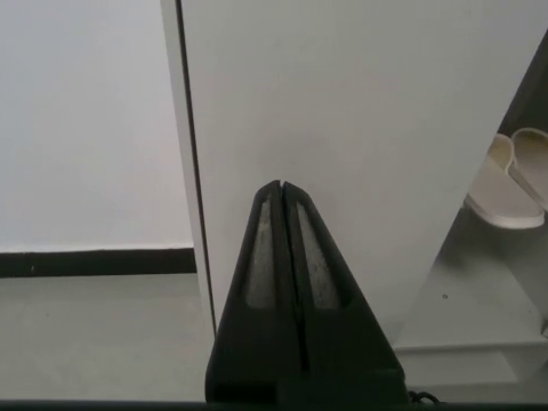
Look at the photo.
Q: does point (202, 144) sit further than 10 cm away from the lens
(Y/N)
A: Y
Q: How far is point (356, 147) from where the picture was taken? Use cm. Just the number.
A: 28.4
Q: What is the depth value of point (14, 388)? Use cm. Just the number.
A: 56.3
